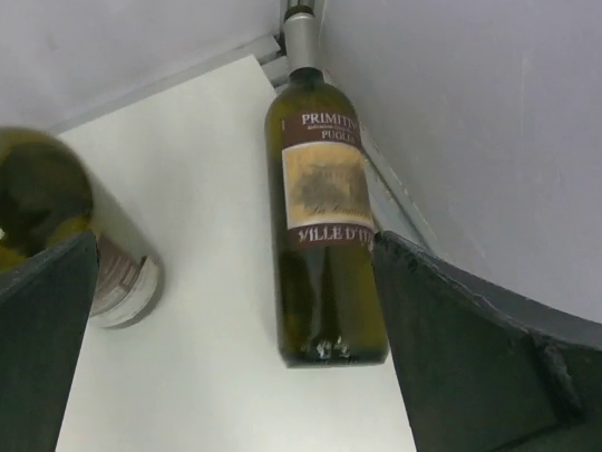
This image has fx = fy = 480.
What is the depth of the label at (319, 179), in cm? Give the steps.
True size ≈ 5.7 cm
Endpoints: (283, 183), (364, 176)
Size in pixels = √((364 - 283)² + (183 - 176)²) = 81 px
Depth = focal length × true size / size in pixels = 480 × 5.7 / 81 = 33.8 cm
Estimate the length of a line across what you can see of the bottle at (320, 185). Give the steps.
True size ≈ 6.7 cm
Endpoints: (270, 189), (365, 183)
Size in pixels = √((365 - 270)² + (189 - 183)²) = 95 px
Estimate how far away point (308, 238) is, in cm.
31.6
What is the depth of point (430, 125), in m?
0.350
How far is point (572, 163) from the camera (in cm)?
24.6
